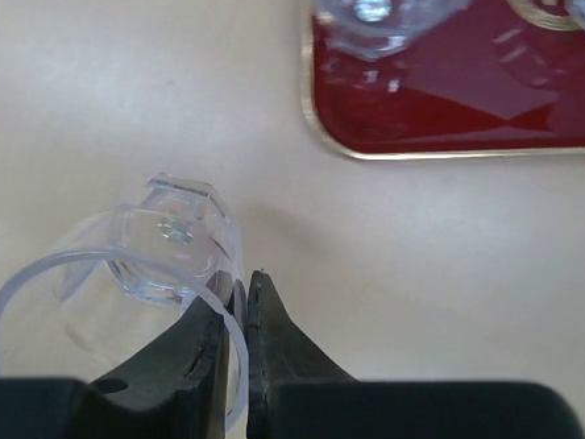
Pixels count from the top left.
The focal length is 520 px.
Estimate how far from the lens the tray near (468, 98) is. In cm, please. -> 24.7 cm
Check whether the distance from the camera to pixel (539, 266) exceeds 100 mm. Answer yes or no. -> yes
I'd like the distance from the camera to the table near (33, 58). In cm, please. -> 26.3 cm
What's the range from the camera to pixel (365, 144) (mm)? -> 247 mm
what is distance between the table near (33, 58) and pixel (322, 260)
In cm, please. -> 18.3 cm
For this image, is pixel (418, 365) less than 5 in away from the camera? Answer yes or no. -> no
